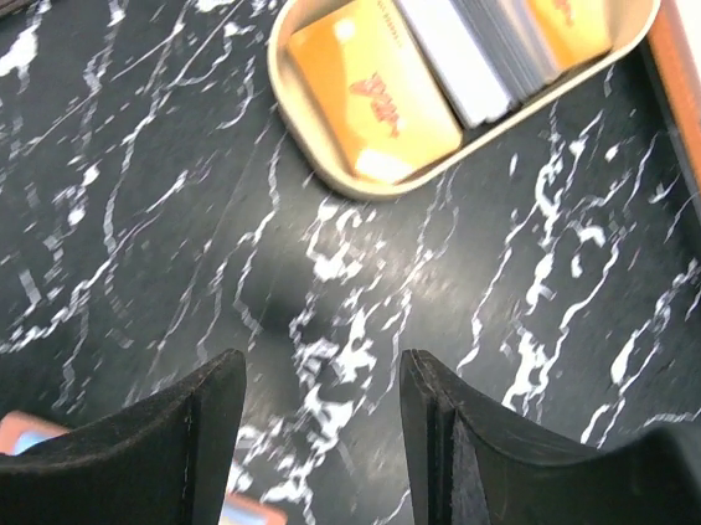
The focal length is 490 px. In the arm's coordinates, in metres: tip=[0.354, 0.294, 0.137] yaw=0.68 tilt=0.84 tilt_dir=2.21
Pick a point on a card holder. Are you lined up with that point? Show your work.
Card holder: pixel (624, 40)
Going straight down, the gripper lands at: (317, 324)
Offset right in the image ≈ 0.151 m
Offset up in the image ≈ 0.143 m
Image right, in the arm's axes = (cos(yaw), sin(yaw)) = (cos(0.68), sin(0.68)) = (0.778, 0.629)
Image up, in the arm's axes = (-sin(yaw), cos(yaw)) = (-0.629, 0.778)
Move = offset right × image right + offset up × image up = 0.151 × (0.778, 0.629) + 0.143 × (-0.629, 0.778) = (0.028, 0.206) m
New position = tip + move = (0.354, 0.294) + (0.028, 0.206) = (0.382, 0.500) m
Length of the move = √(0.028² + 0.206²) = 0.208 m
Lined up (within 0.02 m)? 0.208 ≥ 0.02, so no
